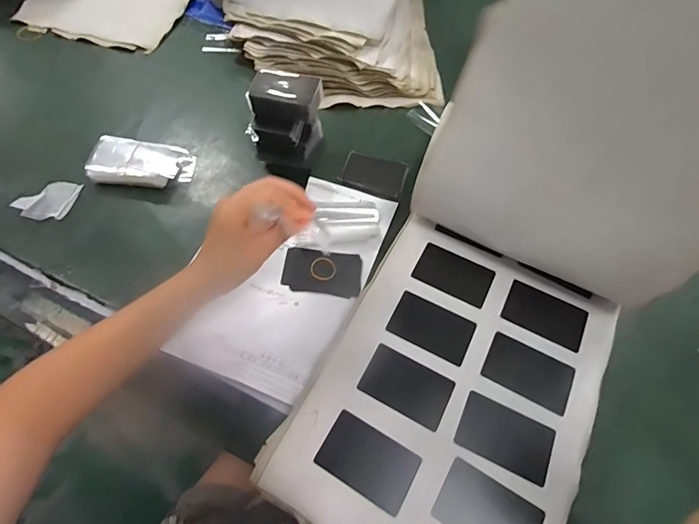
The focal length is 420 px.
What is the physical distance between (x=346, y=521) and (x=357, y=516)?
10mm

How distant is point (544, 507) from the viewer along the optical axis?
14.19 inches

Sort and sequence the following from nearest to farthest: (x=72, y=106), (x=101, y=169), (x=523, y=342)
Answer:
1. (x=523, y=342)
2. (x=101, y=169)
3. (x=72, y=106)

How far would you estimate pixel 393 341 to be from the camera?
434mm

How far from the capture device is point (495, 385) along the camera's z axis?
0.41m

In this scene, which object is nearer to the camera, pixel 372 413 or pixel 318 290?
pixel 372 413

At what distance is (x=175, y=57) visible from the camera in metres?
0.73

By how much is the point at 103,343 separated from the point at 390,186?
1.288ft

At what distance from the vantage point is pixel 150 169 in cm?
57.3

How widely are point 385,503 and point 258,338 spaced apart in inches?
8.35

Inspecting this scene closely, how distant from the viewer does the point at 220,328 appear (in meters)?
0.47

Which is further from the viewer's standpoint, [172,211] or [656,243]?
[172,211]

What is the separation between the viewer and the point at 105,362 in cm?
37.0

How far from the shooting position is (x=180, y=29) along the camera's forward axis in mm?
769

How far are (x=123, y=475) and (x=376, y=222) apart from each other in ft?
3.37

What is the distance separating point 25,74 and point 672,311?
1036 millimetres

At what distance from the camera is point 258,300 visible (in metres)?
0.49

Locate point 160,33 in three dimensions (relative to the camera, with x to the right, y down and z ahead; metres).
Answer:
(-0.344, -0.416, 0.760)

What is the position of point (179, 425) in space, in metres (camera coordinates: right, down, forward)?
(-0.464, 0.448, 1.139)

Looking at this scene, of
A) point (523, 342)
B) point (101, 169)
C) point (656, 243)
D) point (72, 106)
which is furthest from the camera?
point (72, 106)

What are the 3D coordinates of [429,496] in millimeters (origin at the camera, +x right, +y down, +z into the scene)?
(69, 204, 362)

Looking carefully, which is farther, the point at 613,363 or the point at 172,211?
the point at 172,211

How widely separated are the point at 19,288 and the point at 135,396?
73.1 cm
